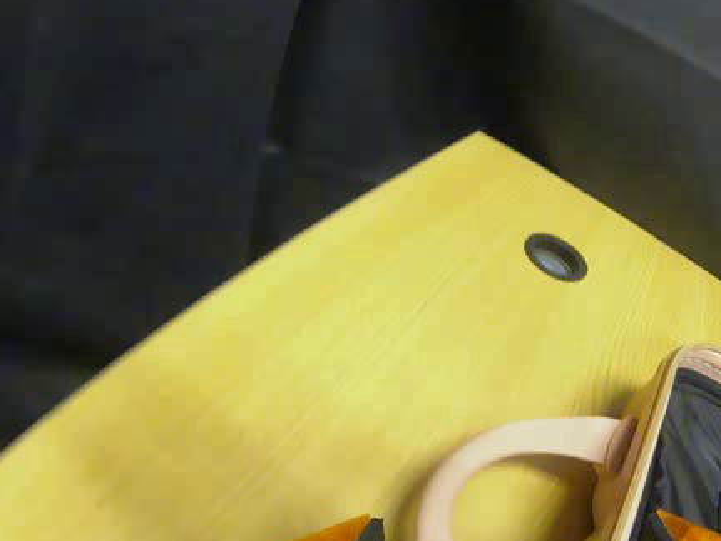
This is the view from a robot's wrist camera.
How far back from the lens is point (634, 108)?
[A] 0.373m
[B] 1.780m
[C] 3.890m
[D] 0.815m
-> [A] 0.373m
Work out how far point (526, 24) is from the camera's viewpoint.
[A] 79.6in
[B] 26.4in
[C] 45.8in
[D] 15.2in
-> [D] 15.2in
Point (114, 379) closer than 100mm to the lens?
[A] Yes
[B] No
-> [B] No
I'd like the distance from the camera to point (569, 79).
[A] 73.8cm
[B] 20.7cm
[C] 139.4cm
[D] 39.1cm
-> [D] 39.1cm
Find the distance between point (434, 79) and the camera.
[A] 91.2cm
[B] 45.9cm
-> [B] 45.9cm
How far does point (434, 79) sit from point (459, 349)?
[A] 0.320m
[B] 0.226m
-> [A] 0.320m
